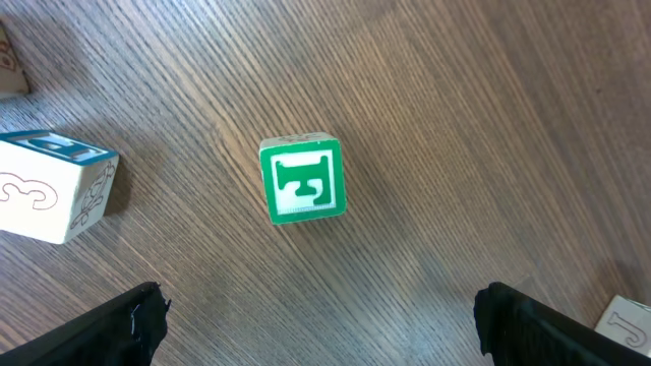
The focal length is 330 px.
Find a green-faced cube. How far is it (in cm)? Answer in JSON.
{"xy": [301, 164], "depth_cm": 12.1}
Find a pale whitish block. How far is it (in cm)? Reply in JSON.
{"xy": [57, 171], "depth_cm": 10.9}
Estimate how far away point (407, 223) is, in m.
0.169
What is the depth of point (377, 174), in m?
0.160
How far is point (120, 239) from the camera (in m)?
0.147
